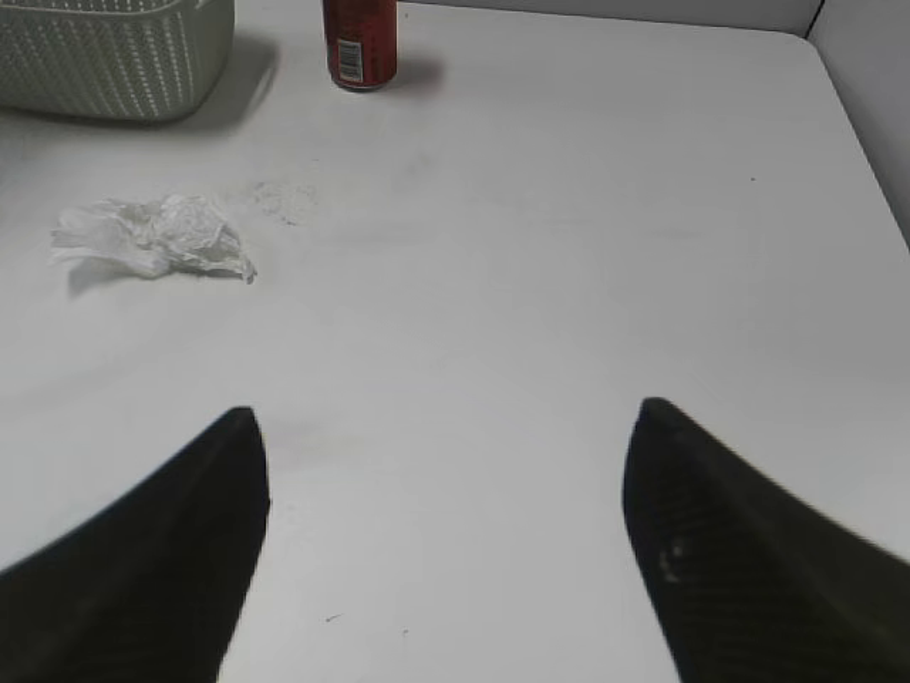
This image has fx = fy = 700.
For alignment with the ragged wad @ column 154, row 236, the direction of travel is left.
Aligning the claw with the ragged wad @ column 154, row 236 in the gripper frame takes 6.8 inches left and 2.3 inches down.
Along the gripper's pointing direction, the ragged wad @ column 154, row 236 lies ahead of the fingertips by 12.2 inches.
